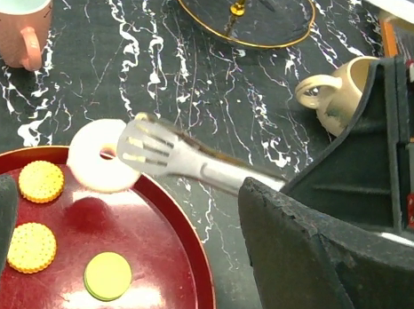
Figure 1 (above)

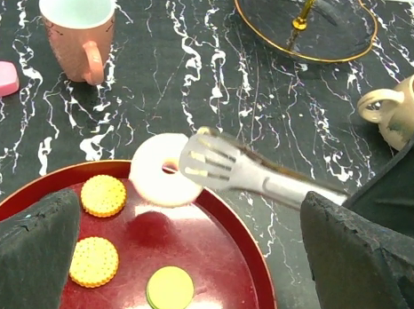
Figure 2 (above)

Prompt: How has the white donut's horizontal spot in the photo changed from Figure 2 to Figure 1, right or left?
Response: Left.

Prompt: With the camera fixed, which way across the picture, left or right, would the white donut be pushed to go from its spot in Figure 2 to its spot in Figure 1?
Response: Left.

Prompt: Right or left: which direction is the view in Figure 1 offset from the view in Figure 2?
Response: Right.

